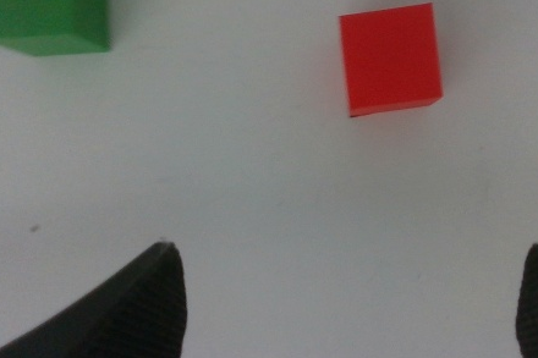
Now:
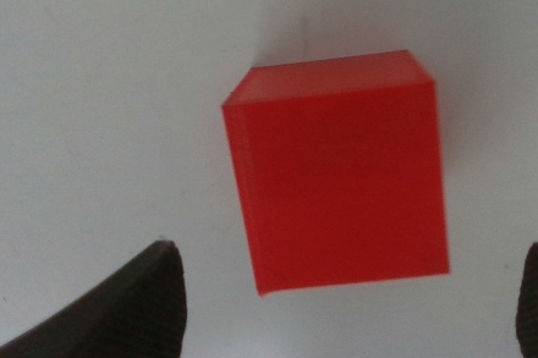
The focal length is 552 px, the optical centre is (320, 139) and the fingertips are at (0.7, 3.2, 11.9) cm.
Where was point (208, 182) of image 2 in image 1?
[316, 98]
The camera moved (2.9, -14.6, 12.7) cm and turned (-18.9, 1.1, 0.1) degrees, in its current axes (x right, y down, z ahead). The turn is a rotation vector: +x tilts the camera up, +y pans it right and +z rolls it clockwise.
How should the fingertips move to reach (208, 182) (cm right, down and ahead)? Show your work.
Match in image 1: (316, 98)
Lens distortion: small
Without the rotation = (316, 98) rotated by (18.9, -1.1, -0.1) degrees = (304, -97)
Parallax in y = -97 - 182 = -279 px
Pixels from centre = -97 - 139 = -236 px
Depth = (focal length * move down - pixels from centre * move ahead) / parallax = (552 * (-14.6) - (-236) * 12.7) / (-279) = (-8059.2 - (-2997.2)) / (-279) = -5062 / (-279) = 18.1 cm
Right of the camera = (x - centre x) * depth / focal length = (208 - 320) * 18.1 / 552 = -3.7 cm
Down from the camera = (y - centre y) * depth / focal length = (182 - 139) * 18.1 / 552 = 1.4 cm
From the fingertips = (right, down, depth) - fingertips = (-3.7, 1.4, 18.1) - (0.7, 3.2, 11.9) = (-4.4, -1.8, 6.2) cm
Would the fingertips close on that exact spot? no
